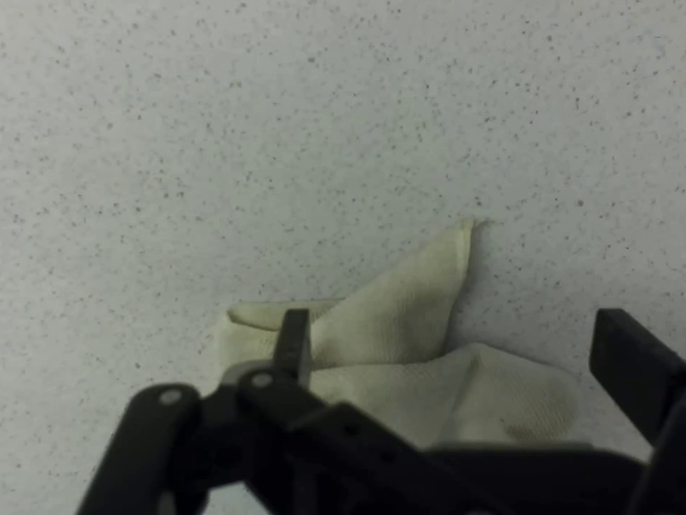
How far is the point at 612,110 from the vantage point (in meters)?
0.234

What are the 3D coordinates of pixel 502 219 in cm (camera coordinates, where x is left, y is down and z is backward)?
(-7.6, -1.8, -24.8)

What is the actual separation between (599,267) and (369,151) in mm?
128

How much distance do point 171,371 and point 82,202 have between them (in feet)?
0.304

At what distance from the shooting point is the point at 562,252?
25.5cm

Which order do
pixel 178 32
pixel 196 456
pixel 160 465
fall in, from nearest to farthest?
1. pixel 160 465
2. pixel 196 456
3. pixel 178 32

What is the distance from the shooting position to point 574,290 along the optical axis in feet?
0.860

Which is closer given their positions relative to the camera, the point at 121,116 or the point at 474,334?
the point at 121,116

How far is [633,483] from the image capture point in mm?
85

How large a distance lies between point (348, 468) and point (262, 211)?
175mm

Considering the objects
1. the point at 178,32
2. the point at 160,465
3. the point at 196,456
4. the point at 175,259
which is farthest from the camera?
the point at 175,259

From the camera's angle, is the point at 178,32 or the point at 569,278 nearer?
the point at 178,32

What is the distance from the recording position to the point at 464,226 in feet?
0.786

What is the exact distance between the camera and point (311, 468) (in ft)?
0.305

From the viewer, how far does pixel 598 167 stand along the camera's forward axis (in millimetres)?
241

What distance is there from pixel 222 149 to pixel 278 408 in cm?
15.8

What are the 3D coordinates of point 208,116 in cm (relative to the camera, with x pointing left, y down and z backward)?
(6.0, -6.2, -23.2)

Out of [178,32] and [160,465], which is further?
[178,32]

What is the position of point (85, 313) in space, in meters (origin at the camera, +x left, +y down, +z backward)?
(0.124, 0.027, -0.254)

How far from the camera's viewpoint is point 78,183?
23.8 cm

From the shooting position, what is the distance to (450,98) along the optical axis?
23.1 cm

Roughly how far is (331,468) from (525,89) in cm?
19.8

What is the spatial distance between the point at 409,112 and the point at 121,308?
0.540 feet
